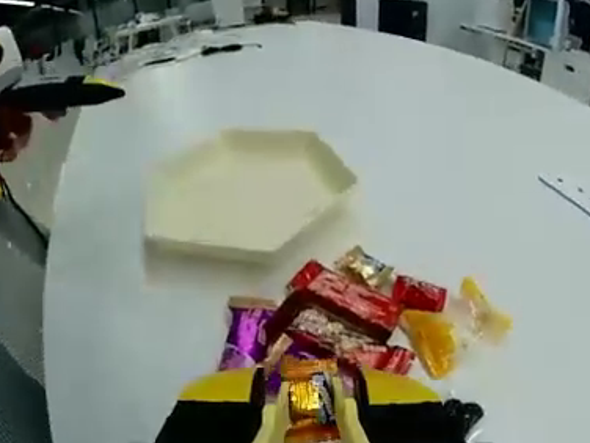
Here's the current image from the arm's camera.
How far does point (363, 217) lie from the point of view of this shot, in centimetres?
31.2 cm
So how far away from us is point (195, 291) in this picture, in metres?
0.257 m
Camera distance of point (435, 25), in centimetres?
224.4 cm
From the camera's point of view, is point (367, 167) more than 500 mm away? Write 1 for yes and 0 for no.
0
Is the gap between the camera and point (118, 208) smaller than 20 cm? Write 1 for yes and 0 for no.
0
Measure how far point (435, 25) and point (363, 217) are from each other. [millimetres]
2758 mm
